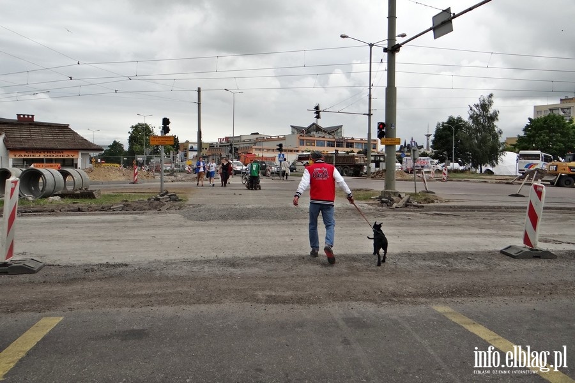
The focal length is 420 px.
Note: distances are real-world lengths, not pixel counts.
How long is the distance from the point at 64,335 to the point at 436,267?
535 centimetres

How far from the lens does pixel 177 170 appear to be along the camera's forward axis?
197 feet

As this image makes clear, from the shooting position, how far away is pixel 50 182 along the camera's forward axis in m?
17.4

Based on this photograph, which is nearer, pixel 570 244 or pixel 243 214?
pixel 570 244

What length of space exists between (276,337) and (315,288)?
1.63m

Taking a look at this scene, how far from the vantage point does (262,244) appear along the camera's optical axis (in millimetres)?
8609

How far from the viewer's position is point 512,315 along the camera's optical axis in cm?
472

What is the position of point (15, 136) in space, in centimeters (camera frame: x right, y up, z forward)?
(-2617, 531, 4078)

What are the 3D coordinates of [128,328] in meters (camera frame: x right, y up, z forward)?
(-1.59, -1.37, 4.24)

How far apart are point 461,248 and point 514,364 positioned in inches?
196

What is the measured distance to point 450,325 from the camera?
14.4ft

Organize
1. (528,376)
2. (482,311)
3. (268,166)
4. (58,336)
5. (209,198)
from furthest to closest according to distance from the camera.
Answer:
(268,166) → (209,198) → (482,311) → (58,336) → (528,376)

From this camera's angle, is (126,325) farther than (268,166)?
No

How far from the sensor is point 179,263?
6949mm

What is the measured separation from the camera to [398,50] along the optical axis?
1575cm

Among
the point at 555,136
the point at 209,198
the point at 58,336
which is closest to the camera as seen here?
the point at 58,336

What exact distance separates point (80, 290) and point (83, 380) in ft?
8.24

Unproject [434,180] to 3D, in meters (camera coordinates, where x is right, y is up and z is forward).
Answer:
(13.81, 1.05, 39.81)

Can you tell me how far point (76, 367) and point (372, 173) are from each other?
148 feet

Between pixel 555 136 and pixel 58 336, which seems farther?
pixel 555 136

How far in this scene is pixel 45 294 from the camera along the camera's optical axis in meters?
5.29

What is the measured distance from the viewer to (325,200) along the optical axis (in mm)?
7156

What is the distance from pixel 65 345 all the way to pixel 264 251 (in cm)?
440
